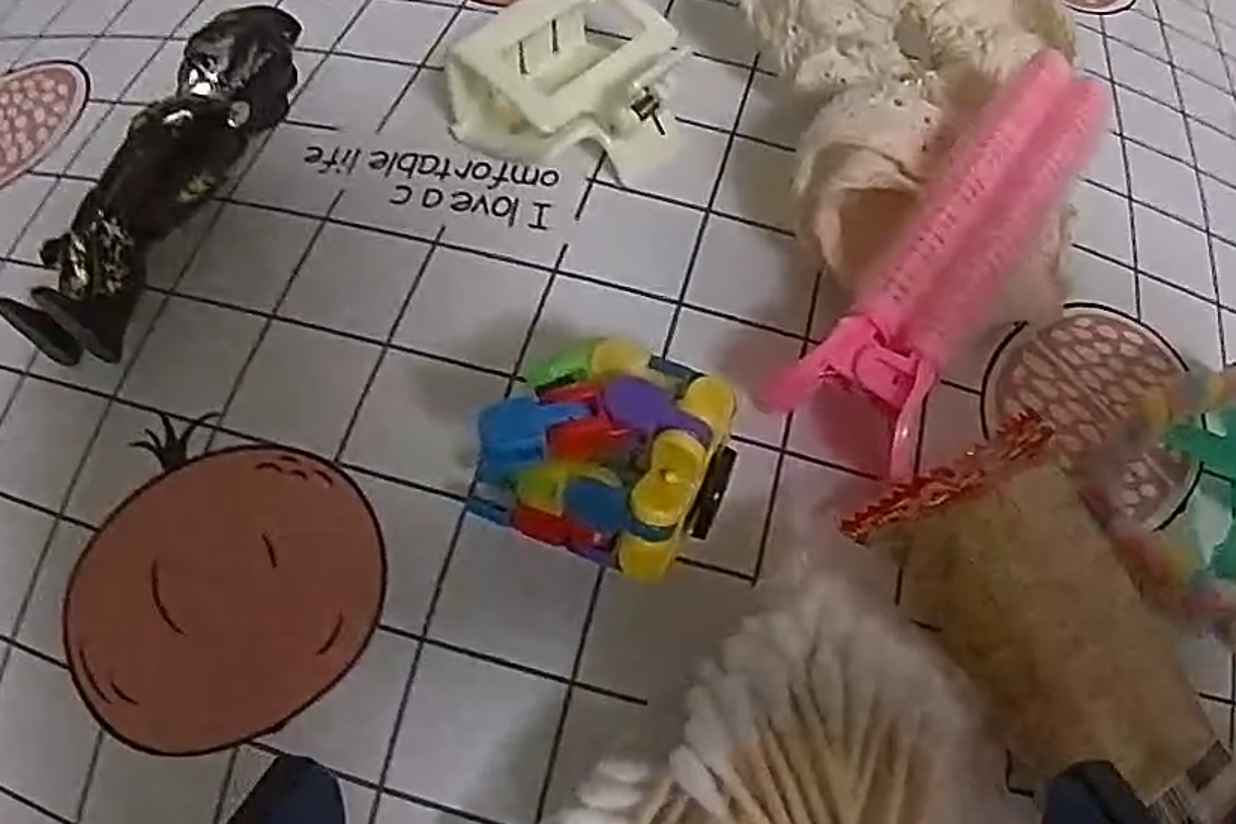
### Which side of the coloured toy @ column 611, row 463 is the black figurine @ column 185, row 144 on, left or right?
Left.

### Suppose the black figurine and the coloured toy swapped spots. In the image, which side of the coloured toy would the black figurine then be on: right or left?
Right.

